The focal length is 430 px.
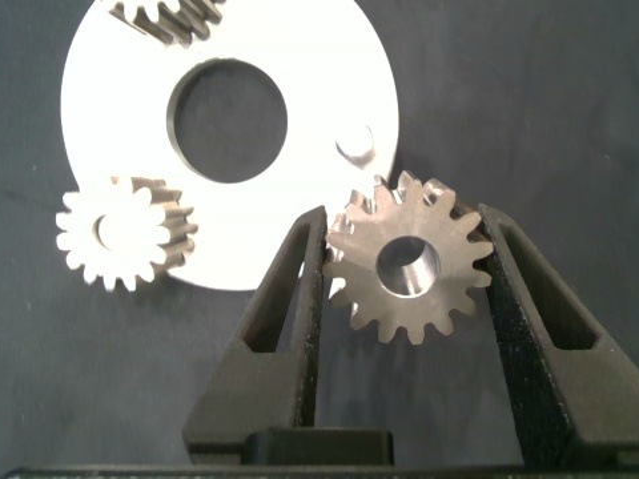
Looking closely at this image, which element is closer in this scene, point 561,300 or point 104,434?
point 561,300

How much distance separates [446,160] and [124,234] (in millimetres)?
129

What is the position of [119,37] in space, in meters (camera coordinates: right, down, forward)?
(-0.080, -0.081, 0.180)

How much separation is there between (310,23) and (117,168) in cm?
10.0

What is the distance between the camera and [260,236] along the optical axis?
7.37 inches

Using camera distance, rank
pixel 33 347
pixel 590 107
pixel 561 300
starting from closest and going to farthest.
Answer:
pixel 561 300
pixel 590 107
pixel 33 347

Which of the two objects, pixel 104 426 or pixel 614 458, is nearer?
pixel 614 458

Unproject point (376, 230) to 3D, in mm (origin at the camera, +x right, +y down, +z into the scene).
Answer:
(14, -2, 102)

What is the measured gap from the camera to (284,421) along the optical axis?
6.6 cm

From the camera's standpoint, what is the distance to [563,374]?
6.8cm

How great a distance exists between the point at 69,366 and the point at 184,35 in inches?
6.26

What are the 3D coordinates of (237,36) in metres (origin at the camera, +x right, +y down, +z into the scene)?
(-0.032, -0.081, 0.176)

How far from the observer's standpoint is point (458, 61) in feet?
0.568

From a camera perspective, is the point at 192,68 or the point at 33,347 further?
the point at 33,347

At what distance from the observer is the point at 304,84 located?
0.176m

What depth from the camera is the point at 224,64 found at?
0.184 metres

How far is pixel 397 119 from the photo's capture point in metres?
0.174

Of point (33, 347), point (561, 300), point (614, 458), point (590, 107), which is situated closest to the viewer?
point (614, 458)

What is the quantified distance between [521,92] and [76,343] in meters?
0.228

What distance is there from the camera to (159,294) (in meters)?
0.204

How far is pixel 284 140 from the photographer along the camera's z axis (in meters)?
0.185

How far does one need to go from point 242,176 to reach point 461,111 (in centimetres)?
9.6

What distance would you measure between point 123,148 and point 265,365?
14.7 centimetres
